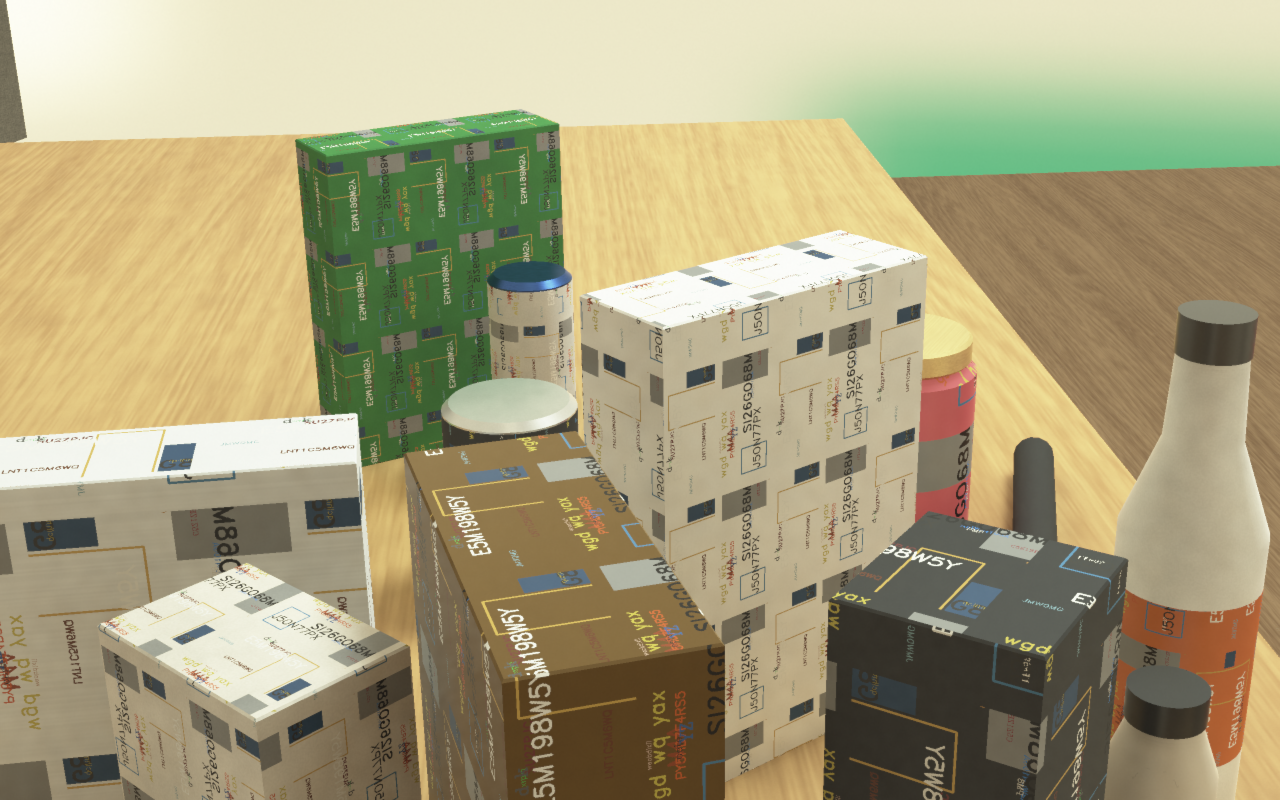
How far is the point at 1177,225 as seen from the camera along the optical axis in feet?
15.468

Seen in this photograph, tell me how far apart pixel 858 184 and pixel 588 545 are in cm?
128.5

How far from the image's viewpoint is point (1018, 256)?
175.74 inches

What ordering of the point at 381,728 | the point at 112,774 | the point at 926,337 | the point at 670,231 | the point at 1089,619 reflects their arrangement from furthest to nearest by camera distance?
the point at 670,231 → the point at 926,337 → the point at 112,774 → the point at 381,728 → the point at 1089,619

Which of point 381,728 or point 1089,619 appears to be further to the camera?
point 381,728

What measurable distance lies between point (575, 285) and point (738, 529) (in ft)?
2.491

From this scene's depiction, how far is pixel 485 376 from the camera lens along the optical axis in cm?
112.9

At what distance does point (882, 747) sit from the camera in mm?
517

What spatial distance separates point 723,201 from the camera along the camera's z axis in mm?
1712

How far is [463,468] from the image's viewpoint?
593mm

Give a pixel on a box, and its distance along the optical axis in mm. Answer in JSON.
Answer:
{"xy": [764, 448], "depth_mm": 718}

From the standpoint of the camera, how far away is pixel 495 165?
1.084 m

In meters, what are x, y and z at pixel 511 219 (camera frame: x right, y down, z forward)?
(-0.084, -0.118, 1.102)

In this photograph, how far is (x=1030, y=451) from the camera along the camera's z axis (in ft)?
3.433

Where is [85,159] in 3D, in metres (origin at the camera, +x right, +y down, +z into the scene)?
(-0.636, -0.276, 1.929)

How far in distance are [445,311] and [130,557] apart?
438 mm

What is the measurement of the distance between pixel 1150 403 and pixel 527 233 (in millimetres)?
2631

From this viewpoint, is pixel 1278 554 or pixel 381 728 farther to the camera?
pixel 1278 554
